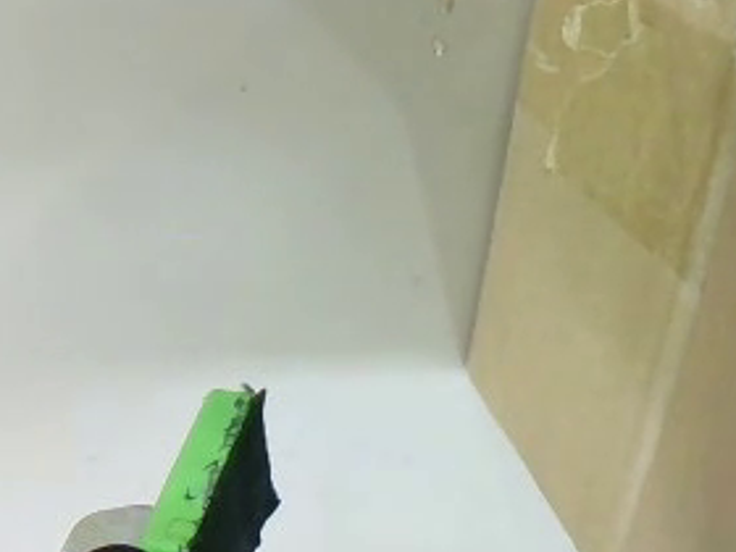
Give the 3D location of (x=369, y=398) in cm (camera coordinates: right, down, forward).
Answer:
(0.0, 4.2, 32.2)

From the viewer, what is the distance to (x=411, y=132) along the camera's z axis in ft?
0.903

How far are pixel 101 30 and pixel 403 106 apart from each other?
8.8 cm

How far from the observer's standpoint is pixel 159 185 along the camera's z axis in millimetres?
261

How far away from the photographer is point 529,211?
0.257 metres

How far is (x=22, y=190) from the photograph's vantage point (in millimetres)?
251

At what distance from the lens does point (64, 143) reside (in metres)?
0.247

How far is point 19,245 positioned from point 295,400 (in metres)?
0.105

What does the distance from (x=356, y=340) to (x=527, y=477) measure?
0.347 feet

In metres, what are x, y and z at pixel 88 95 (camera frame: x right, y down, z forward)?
(-0.075, -0.046, 0.243)

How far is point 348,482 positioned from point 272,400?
0.164 feet

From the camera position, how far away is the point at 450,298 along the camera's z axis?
310 mm

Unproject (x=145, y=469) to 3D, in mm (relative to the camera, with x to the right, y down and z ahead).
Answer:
(-75, 65, 310)

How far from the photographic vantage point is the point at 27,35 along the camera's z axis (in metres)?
0.230

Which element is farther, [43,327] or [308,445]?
[308,445]

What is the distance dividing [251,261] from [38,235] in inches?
2.49

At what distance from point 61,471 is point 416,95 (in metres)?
0.167

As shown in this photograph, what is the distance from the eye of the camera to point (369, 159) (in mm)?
276

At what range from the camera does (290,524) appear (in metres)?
0.341
